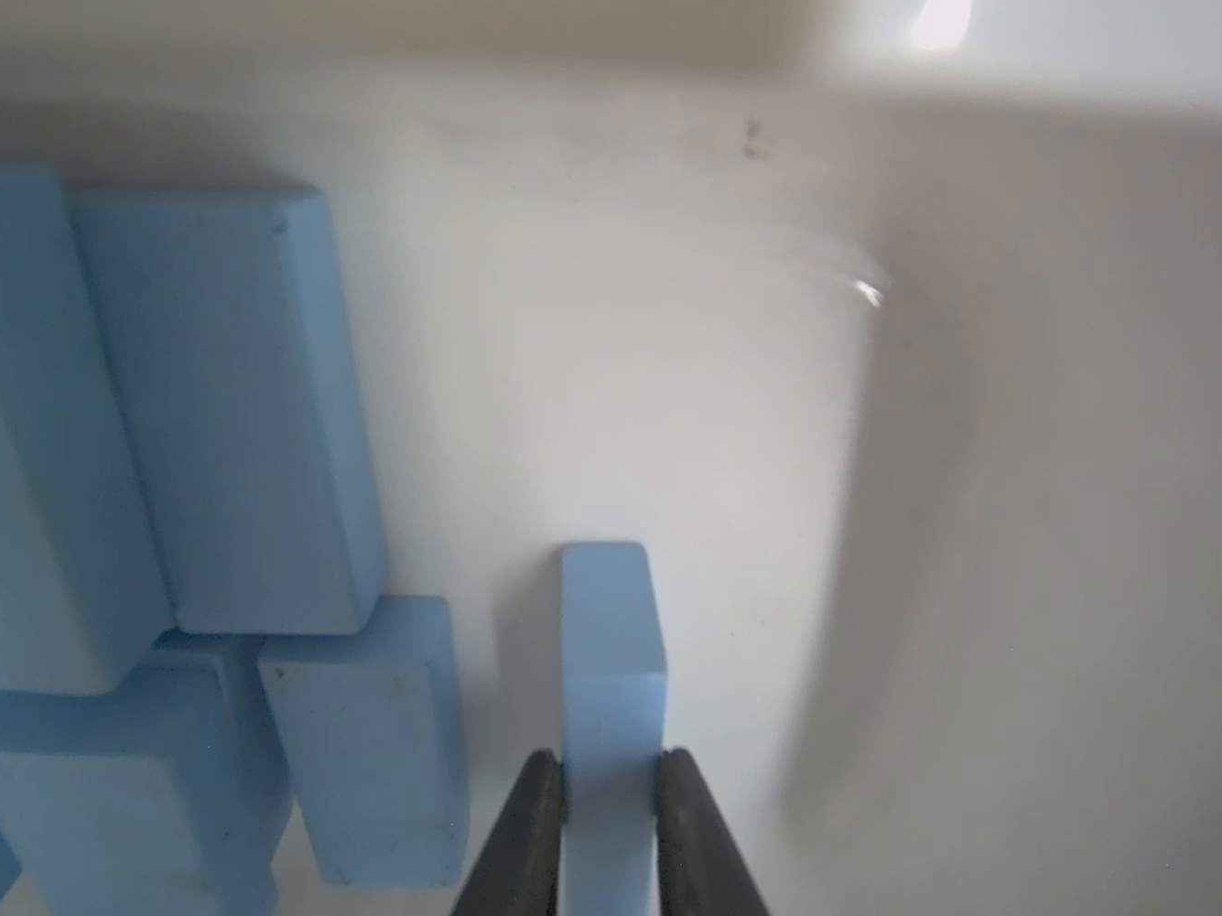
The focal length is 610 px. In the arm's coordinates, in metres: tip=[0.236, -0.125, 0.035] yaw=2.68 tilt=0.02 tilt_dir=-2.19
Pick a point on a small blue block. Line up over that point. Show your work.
Small blue block: pixel (612, 641)
Spot straight below the gripper: (615, 770)
Offset right in the image ≈ 0.000 m
Offset up in the image ≈ 0.023 m
Image right, in the arm's axes = (cos(yaw), sin(yaw)) = (cos(2.68), sin(2.68)) = (-0.895, 0.445)
Image up, in the arm's axes = (-sin(yaw), cos(yaw)) = (-0.445, -0.895)
Move = offset right · image right + offset up · image up = 0.000 · (-0.895, 0.445) + 0.023 · (-0.445, -0.895) = (-0.010, -0.021) m
Target = tip + move = (0.236, -0.125) + (-0.010, -0.021) = (0.226, -0.146) m
Length of the move = √((-0.010)² + (-0.021)²) = 0.023 m
Lined up before moving (within 0.02 m)? 0.023 ≥ 0.02, so no
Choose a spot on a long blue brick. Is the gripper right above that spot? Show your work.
Long blue brick: pixel (215, 271)
Spot straight below the gripper: (615, 770)
Offset right in the image ≈ -0.048 m
Offset up in the image ≈ 0.071 m
Image right, in the arm's axes = (cos(yaw), sin(yaw)) = (cos(2.68), sin(2.68)) = (-0.895, 0.445)
Image up, in the arm's axes = (-sin(yaw), cos(yaw)) = (-0.445, -0.895)
Move = offset right · image right + offset up · image up = -0.048 · (-0.895, 0.445) + 0.071 · (-0.445, -0.895) = (0.011, -0.085) m
Target = tip + move = (0.236, -0.125) + (0.011, -0.085) = (0.247, -0.210) m
Length of the move = √(0.011² + (-0.085)²) = 0.086 m
Lined up (within 0.02 m)? 0.086 ≥ 0.02, so no
